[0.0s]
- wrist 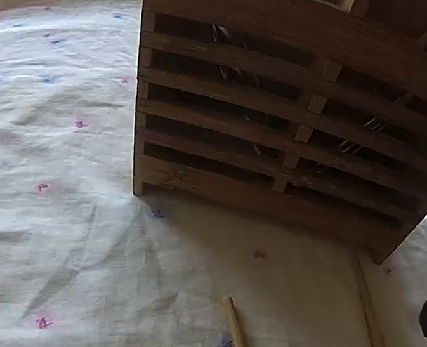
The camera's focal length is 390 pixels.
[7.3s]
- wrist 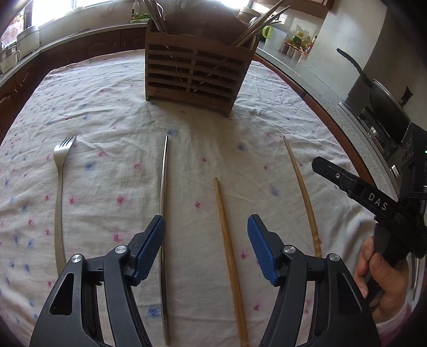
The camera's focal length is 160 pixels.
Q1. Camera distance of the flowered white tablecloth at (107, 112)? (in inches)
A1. 8.0in

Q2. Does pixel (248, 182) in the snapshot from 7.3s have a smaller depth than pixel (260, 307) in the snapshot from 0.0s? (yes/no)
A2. no

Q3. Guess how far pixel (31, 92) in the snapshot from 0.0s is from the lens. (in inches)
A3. 9.5in

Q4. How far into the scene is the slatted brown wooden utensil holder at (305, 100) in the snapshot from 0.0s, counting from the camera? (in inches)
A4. 5.7in

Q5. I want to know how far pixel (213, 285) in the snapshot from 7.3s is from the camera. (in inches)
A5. 4.7in

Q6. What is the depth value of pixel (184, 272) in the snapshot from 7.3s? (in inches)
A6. 4.7in

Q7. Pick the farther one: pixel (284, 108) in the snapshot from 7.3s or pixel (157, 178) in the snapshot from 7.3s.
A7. pixel (284, 108) in the snapshot from 7.3s

